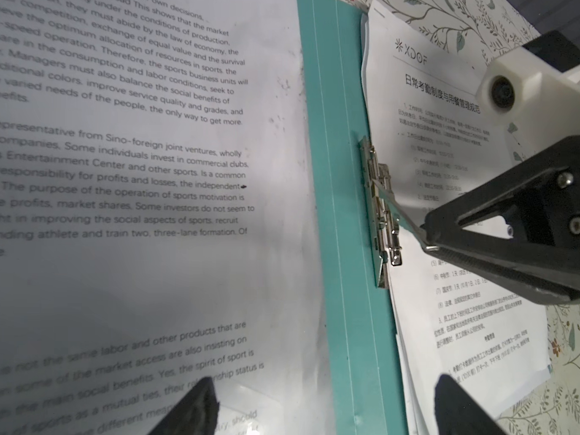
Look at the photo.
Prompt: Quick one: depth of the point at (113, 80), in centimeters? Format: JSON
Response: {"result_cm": 14.0}

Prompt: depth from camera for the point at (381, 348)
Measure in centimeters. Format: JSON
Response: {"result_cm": 17.2}

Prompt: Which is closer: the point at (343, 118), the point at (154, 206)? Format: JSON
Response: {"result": "point at (154, 206)"}

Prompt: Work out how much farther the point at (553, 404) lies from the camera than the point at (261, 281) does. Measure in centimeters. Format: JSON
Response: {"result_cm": 10.3}

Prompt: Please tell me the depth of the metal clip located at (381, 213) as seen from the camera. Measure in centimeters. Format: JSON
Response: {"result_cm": 18.9}

